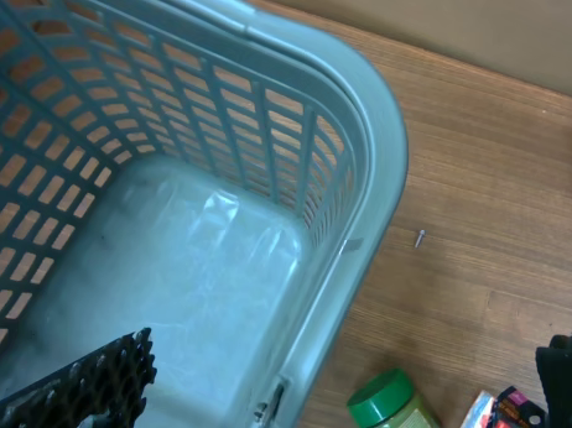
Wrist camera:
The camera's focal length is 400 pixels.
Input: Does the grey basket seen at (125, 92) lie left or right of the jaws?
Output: left
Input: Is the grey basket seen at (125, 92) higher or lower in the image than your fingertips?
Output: higher
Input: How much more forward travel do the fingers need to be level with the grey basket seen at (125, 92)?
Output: 269 mm
